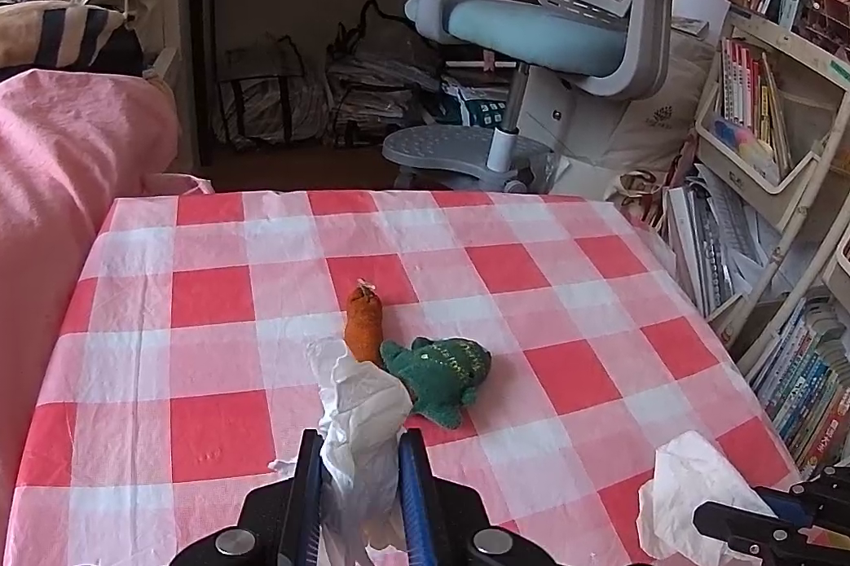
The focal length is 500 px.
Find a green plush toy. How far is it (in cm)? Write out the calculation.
Pixel: (441, 373)
Edge pixels: (380, 346), (476, 393)
Apparent size = √((476 - 380)² + (393 - 346)²) = 107 px
Physical size ≈ 6.1 cm
Depth = focal length × physical size / apparent size = 500 × 6.1 / 107 = 28.5 cm
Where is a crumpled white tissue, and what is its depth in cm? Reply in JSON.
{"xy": [359, 442], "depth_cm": 11.6}
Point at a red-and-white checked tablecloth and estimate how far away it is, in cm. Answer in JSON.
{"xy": [213, 442], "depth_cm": 25.8}
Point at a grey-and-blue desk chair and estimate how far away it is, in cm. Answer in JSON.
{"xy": [563, 2], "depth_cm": 60.7}
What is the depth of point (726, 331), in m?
0.788
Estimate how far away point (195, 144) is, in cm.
122.9
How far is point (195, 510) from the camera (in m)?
0.229
